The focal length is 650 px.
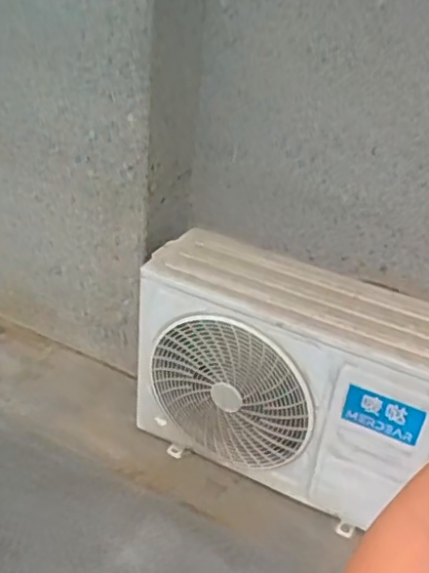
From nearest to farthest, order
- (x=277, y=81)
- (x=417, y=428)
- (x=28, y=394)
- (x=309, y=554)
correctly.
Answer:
(x=417, y=428), (x=309, y=554), (x=277, y=81), (x=28, y=394)

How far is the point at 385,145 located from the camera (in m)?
1.578

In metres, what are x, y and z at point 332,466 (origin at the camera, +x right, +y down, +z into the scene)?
(0.277, 0.419, 1.482)

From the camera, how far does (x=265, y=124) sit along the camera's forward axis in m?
1.708

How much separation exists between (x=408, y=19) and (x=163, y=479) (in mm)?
1198

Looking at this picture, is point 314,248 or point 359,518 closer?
point 359,518

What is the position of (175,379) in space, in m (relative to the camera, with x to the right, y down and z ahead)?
(-0.098, 0.231, 1.598)

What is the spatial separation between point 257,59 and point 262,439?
3.027ft

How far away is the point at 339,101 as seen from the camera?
1600mm

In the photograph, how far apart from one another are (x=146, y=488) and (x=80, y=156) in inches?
34.24

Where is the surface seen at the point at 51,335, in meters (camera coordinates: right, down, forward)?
(-0.515, 0.155, 2.034)

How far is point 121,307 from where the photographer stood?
1.868 meters

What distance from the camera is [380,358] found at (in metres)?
1.348

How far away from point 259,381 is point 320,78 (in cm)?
72.6

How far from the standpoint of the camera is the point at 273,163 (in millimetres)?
1723

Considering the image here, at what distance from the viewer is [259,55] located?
1.638m

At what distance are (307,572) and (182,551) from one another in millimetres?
296

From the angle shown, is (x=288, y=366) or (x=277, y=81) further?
(x=277, y=81)

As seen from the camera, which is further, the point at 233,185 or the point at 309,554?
the point at 233,185

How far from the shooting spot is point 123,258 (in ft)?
5.842

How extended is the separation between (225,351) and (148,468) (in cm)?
43.0

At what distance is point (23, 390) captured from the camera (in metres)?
1.860

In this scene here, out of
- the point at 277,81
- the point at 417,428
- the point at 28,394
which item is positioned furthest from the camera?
the point at 28,394
